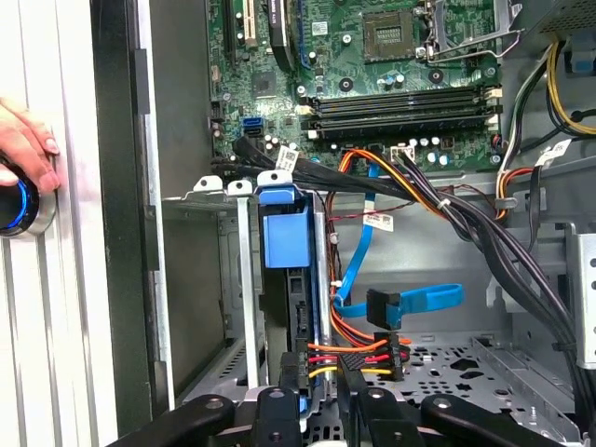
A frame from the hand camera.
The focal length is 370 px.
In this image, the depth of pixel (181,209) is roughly 254 millimeters.
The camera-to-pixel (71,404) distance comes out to 372 millimeters.
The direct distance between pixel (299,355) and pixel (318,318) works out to 26 millimeters.
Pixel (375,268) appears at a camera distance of 335 millimeters.
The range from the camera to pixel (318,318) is 193 millimeters.
